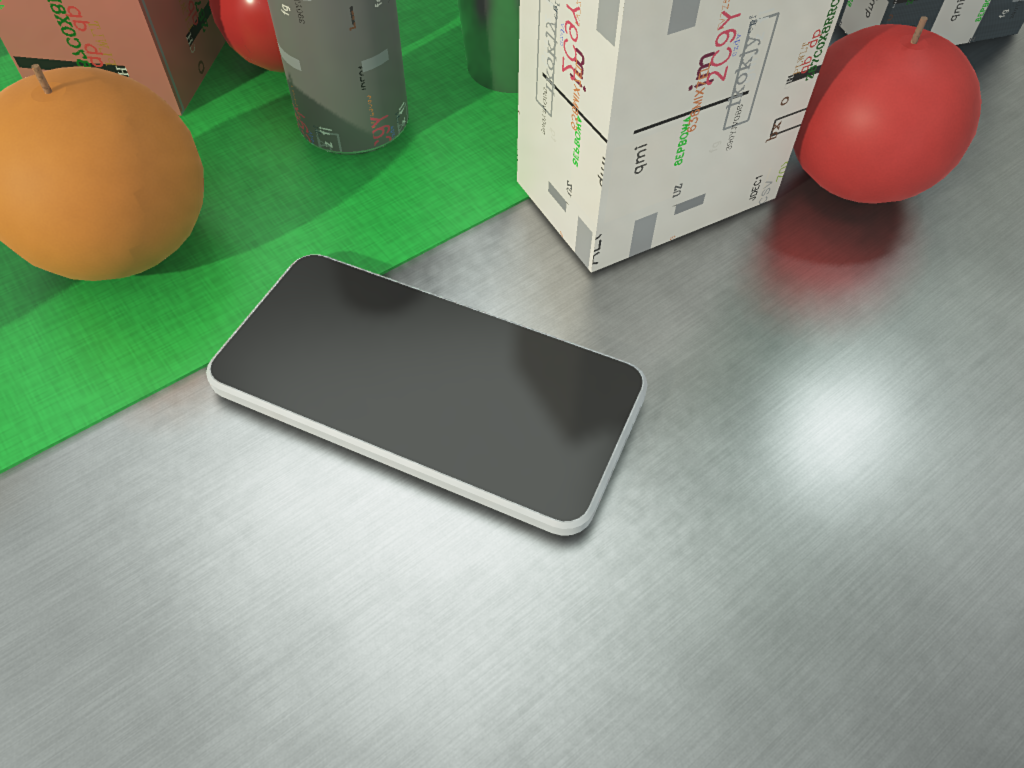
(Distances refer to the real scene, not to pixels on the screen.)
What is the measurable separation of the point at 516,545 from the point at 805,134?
21.4 centimetres

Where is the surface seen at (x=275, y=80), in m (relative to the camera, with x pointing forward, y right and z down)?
(0.421, -0.121, -0.156)

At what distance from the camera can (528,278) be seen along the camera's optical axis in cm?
34.4

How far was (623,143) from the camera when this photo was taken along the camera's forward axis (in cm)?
29.4

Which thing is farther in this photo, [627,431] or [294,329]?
[294,329]

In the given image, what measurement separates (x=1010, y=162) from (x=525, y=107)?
0.237m

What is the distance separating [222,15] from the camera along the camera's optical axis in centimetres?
38.7

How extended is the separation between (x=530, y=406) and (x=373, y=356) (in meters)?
0.063

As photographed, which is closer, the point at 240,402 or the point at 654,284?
the point at 240,402

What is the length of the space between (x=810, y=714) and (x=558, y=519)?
94mm

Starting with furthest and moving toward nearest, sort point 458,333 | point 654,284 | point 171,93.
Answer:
1. point 171,93
2. point 654,284
3. point 458,333

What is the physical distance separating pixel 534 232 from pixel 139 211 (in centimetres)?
15.8

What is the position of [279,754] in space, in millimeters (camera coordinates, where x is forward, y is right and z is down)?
(235, -67, 106)

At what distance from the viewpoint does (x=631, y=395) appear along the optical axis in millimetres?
297

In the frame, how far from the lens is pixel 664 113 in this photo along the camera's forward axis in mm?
293

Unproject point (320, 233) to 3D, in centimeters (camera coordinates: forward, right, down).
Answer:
(35.6, -8.3, -6.5)

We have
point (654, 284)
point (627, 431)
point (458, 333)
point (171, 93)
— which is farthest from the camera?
point (171, 93)

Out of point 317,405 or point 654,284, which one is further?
point 654,284

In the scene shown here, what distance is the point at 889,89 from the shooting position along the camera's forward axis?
1.047 feet

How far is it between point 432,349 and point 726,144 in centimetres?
14.1

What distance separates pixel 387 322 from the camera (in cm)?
31.7

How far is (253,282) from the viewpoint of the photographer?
33.9 cm

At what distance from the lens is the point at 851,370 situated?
317mm
